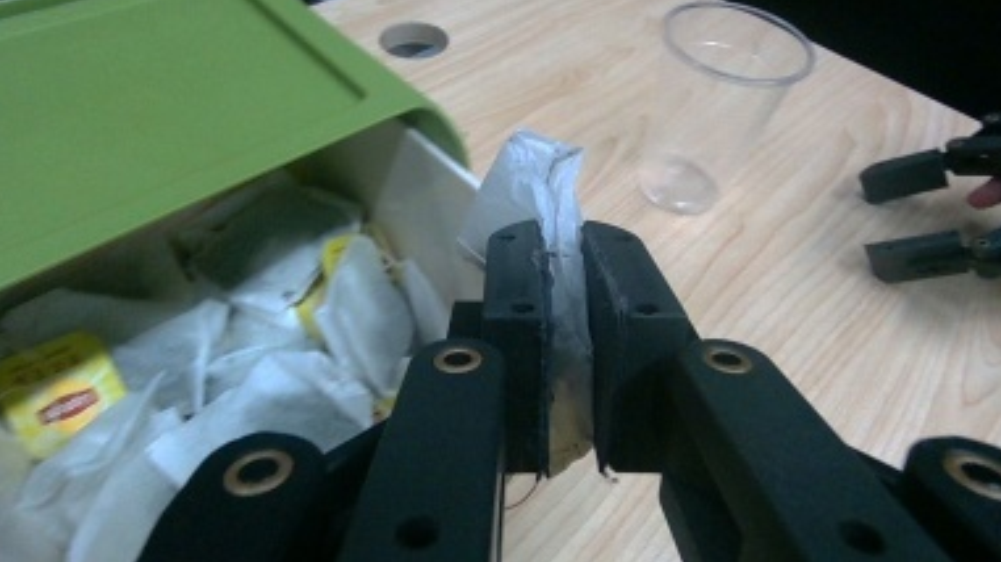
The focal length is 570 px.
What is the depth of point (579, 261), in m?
0.105
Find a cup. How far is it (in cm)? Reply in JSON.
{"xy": [736, 53], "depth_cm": 29.3}
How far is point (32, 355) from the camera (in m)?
0.166
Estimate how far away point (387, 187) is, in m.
0.197
